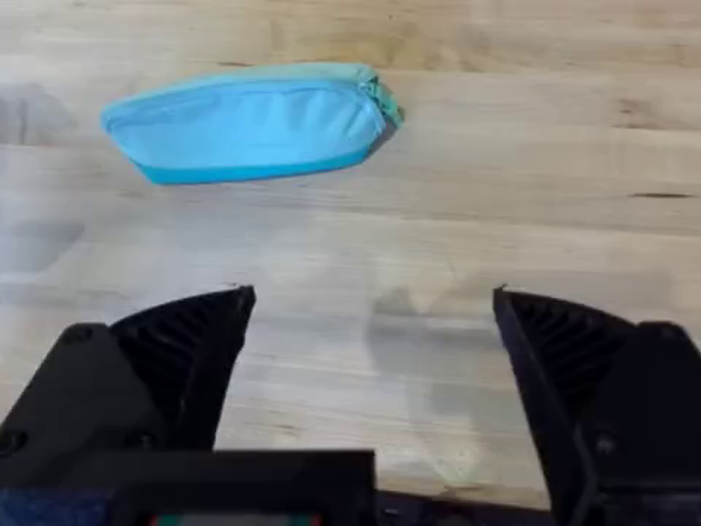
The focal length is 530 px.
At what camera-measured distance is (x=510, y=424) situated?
0.459 m

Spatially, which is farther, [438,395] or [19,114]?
[19,114]

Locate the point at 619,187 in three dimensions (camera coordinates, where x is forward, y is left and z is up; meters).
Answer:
(0.456, -0.234, 0.066)

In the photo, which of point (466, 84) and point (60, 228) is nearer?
point (466, 84)

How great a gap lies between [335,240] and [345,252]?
14mm

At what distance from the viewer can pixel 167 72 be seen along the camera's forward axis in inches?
20.63

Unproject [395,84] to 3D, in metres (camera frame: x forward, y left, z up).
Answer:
(0.490, -0.041, 0.166)

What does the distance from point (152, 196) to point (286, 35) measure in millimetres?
200

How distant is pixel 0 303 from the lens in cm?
53.5

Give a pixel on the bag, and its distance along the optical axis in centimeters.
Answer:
(253,120), 43.7 centimeters

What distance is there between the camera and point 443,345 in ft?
1.545

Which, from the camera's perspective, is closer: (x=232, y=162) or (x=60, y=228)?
(x=232, y=162)

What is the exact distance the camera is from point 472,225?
18.62 inches

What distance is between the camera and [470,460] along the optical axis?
462 millimetres

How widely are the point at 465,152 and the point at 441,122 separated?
3.6 centimetres

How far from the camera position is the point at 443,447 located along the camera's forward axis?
1.528 ft

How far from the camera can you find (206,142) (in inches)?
17.66

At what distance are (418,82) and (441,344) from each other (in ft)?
0.784
